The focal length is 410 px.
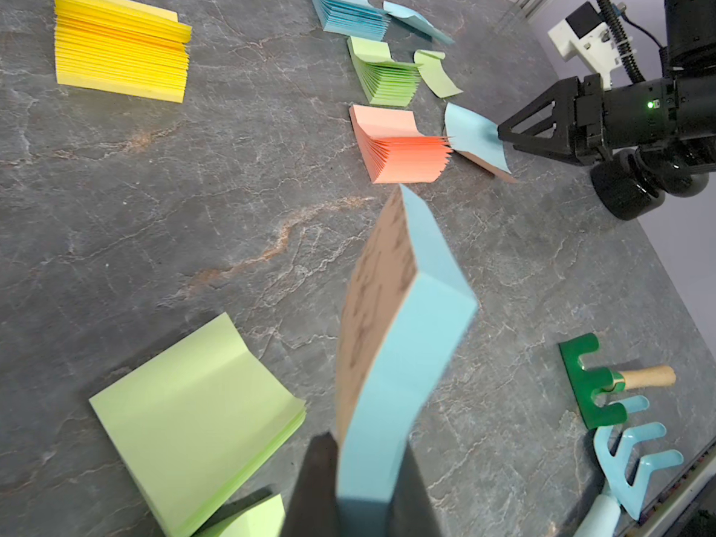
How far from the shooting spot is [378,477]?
0.247 ft

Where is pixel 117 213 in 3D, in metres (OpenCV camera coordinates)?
(-0.145, -0.031, 0.239)

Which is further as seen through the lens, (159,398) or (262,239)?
(262,239)

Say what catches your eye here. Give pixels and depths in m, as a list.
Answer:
- table (74, 221): 0.225 m

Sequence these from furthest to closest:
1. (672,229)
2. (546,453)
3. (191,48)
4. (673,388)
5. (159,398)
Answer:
1. (672,229)
2. (673,388)
3. (546,453)
4. (191,48)
5. (159,398)

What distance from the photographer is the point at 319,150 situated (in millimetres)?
340

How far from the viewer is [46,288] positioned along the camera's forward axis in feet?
0.684

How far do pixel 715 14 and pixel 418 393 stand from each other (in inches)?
16.10

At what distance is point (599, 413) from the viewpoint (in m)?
0.376

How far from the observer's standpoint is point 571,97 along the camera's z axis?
37.6 cm

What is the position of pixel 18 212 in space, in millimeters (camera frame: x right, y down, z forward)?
(-183, -29, 212)

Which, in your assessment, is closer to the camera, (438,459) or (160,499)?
(160,499)

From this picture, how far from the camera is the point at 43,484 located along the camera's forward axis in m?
0.186

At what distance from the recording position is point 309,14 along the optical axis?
0.404 metres

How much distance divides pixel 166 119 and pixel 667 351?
59.7 cm

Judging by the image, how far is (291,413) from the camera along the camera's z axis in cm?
22.5

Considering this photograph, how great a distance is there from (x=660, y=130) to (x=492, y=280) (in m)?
0.187

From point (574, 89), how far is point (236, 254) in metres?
0.336
